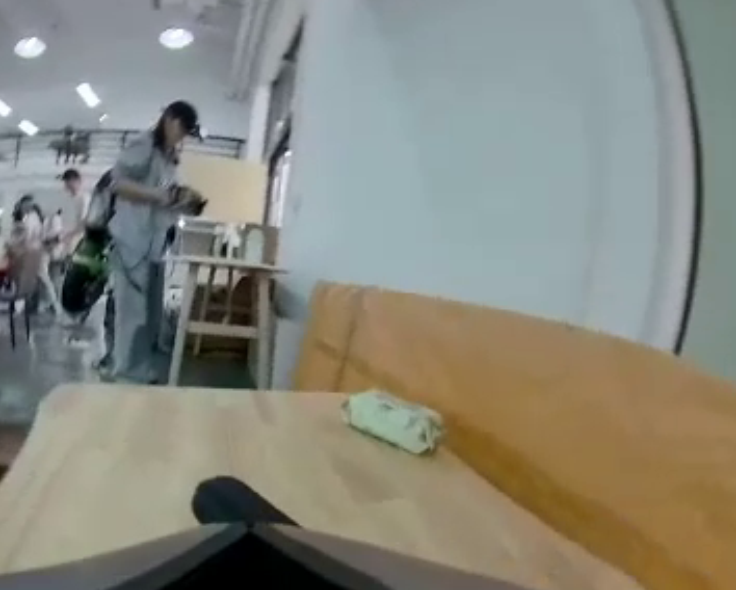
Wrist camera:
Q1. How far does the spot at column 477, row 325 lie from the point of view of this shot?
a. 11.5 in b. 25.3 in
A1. b

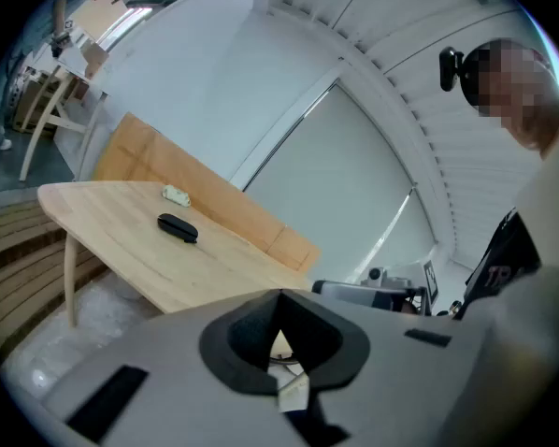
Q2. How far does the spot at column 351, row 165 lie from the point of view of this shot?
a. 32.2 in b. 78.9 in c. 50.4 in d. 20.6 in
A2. c

